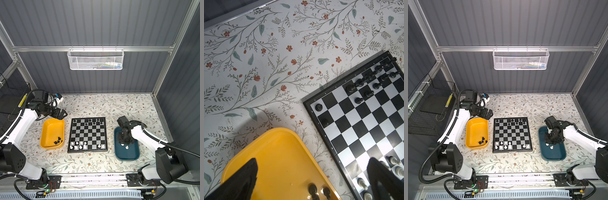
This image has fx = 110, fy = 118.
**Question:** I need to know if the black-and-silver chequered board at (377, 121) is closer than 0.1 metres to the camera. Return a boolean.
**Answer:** False

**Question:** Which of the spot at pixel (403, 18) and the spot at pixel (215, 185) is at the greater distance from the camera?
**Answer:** The spot at pixel (403, 18).

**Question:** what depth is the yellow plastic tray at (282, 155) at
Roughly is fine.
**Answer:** 0.28 metres.

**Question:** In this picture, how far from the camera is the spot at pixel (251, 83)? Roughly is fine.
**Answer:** 0.31 metres.

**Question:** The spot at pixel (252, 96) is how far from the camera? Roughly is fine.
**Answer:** 0.30 metres.

